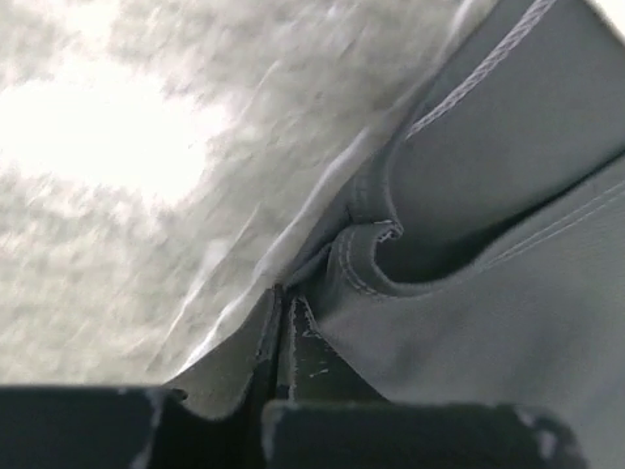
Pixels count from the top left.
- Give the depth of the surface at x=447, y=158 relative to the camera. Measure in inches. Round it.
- 5 in
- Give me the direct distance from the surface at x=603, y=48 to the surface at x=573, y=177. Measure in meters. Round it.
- 0.03 m
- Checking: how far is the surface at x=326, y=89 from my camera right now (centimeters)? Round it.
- 13 cm
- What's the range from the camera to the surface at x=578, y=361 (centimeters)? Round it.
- 17 cm
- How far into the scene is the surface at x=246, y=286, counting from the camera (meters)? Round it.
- 0.15 m
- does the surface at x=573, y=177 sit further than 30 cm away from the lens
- No
